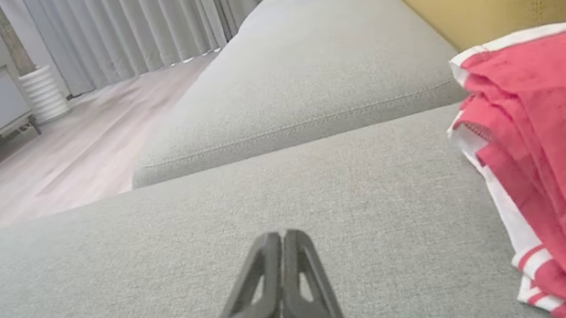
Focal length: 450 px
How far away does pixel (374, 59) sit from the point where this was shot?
2.3 feet.

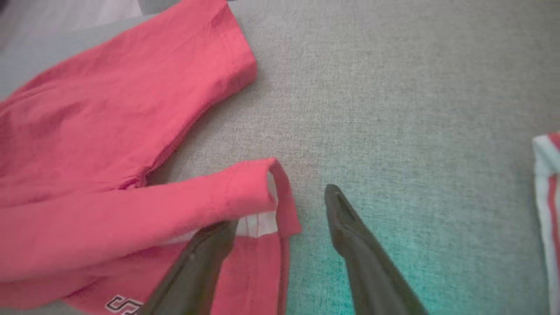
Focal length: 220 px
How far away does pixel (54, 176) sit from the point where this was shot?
0.5 feet.

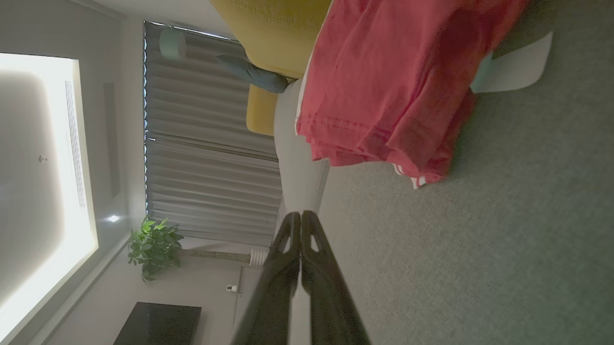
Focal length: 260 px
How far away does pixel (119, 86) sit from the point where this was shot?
11.1 feet.

